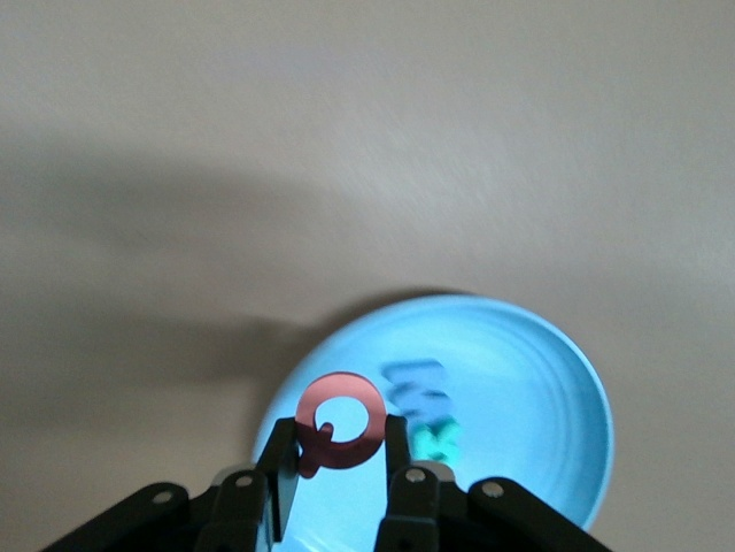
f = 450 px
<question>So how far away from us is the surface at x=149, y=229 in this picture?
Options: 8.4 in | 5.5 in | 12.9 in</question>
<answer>8.4 in</answer>
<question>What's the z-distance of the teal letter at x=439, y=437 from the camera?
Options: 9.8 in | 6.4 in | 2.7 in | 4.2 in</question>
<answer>9.8 in</answer>
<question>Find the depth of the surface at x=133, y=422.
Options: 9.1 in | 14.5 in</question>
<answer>9.1 in</answer>
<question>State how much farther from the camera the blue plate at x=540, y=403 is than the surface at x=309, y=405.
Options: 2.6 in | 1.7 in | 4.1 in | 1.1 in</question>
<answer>4.1 in</answer>
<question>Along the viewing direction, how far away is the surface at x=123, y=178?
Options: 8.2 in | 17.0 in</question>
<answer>8.2 in</answer>
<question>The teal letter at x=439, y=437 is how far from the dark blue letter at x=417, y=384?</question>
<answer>1.4 in</answer>
